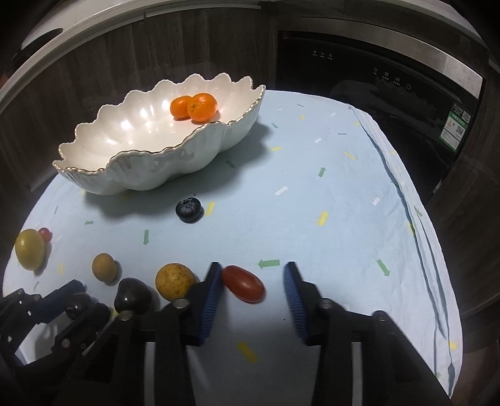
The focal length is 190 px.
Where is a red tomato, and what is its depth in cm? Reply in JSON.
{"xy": [242, 282], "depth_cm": 11.0}
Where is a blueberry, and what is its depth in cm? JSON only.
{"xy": [188, 209], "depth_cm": 15.0}
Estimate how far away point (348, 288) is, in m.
0.115
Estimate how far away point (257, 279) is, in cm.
11.3
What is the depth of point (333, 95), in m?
0.409
